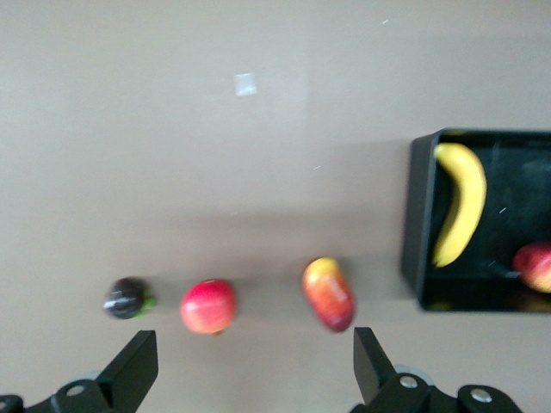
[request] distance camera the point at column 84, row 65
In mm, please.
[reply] 475 millimetres.
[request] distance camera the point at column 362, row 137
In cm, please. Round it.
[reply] 49 centimetres.
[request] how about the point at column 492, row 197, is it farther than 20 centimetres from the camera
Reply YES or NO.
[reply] YES.
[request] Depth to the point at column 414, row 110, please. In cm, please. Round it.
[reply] 48 centimetres.
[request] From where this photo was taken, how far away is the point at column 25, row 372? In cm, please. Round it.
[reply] 59 centimetres.
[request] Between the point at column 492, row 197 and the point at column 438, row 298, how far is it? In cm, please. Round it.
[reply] 18 centimetres.
